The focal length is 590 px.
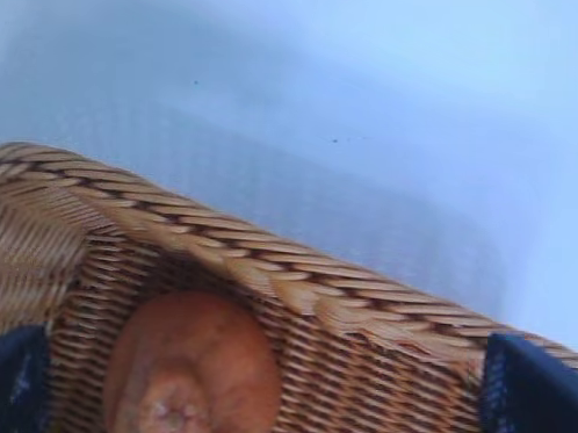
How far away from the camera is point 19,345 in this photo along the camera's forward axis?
0.342ft

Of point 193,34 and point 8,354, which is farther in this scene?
point 193,34

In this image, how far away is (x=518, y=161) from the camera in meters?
0.307

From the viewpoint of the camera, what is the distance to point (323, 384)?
0.295 m

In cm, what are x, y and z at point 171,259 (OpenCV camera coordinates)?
(-5.9, 2.2, 29.8)

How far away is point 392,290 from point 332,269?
0.074ft

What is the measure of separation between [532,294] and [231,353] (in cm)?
15.4

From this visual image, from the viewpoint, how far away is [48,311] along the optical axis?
0.970 ft

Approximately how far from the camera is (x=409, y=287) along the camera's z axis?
0.710ft

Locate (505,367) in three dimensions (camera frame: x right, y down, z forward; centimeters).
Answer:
(4.0, 2.8, 11.3)

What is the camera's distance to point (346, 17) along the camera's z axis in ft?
1.021

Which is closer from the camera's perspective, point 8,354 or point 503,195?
point 8,354

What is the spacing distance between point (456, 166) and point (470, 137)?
0.016m

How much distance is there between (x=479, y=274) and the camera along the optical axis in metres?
0.304

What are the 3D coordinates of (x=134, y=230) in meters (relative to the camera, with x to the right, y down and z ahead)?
(-0.071, 0.006, 0.271)

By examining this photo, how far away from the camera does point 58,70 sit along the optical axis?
0.312 metres

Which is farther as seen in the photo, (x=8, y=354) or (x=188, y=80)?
(x=188, y=80)

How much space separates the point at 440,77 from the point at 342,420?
0.180 meters

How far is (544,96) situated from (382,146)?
84mm

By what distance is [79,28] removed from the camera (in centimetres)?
31.2

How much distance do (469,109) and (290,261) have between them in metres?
0.147
